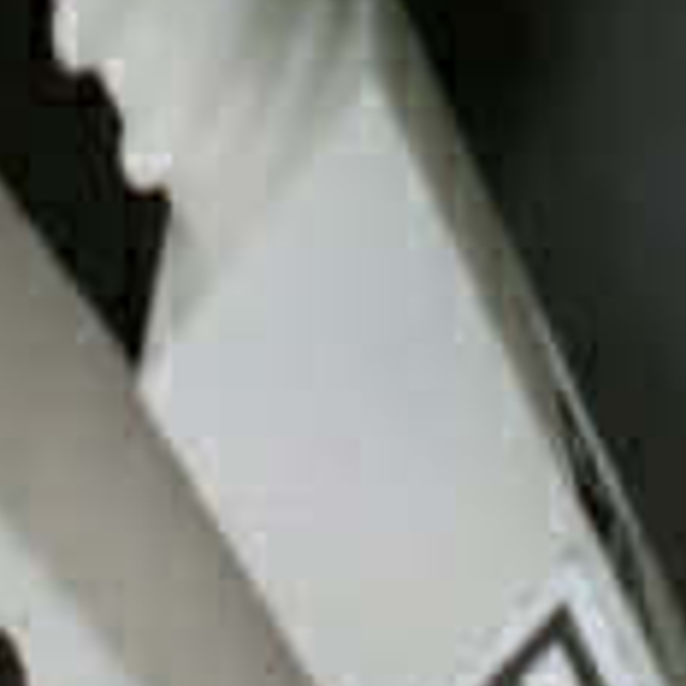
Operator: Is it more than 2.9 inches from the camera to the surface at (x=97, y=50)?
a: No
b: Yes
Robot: b
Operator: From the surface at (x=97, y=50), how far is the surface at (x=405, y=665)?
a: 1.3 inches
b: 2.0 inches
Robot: b
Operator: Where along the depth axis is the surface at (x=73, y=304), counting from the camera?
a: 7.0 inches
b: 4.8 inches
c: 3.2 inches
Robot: b
